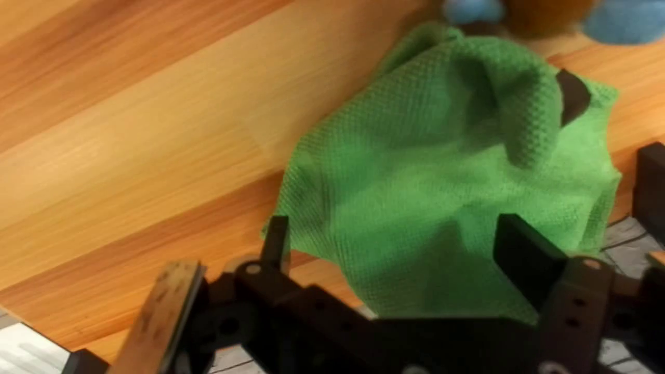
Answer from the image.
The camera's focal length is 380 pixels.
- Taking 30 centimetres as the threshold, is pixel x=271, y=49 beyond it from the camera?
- No
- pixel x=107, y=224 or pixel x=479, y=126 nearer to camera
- Pixel x=479, y=126
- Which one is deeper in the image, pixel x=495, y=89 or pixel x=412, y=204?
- Pixel x=412, y=204
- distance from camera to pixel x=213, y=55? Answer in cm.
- 14.0 centimetres
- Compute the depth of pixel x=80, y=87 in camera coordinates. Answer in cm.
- 14.4 centimetres
